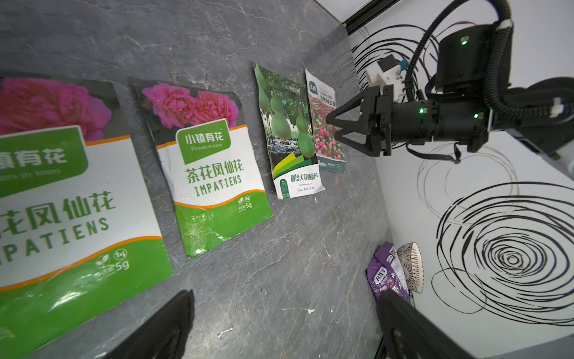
end effector tip to the green-white packet at [62, 192] distance: 5.8 inches
